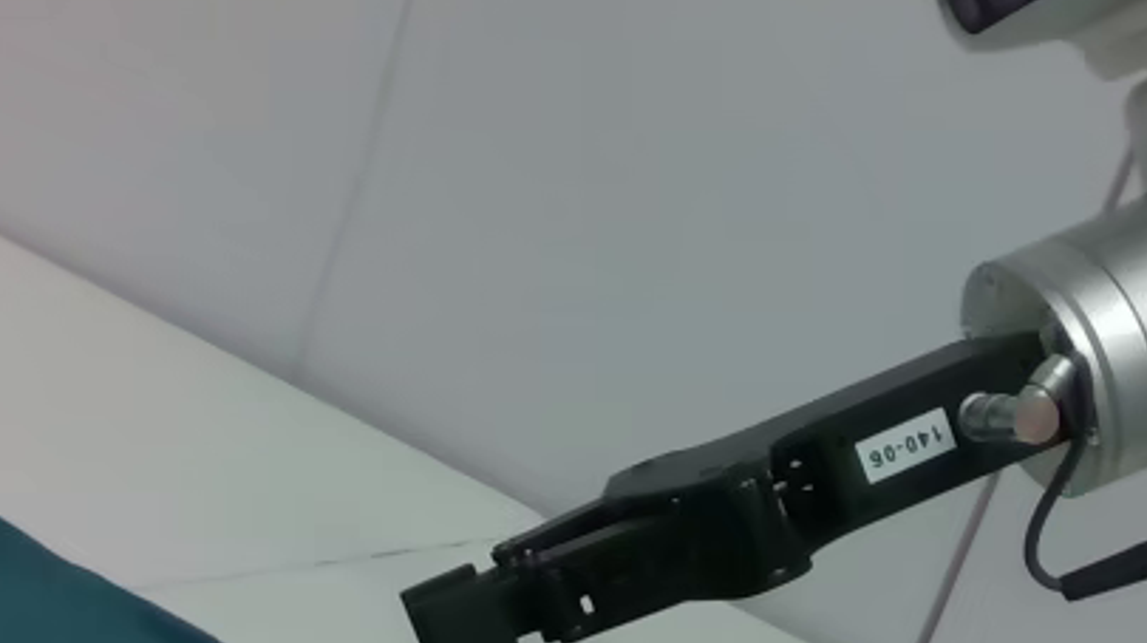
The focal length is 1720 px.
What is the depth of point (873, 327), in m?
0.808
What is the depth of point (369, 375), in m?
0.942
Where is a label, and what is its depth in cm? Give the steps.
Pixel: (927, 437)
Edges: (861, 466), (949, 427)
Span in the image = √((949 − 861)² + (466 − 427)²) = 96 px
True span ≈ 2.3 cm
Distance from the camera = focal length × true span / span in the image = 1720 × 2.3 / 96 = 41.2 cm
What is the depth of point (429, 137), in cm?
91.3
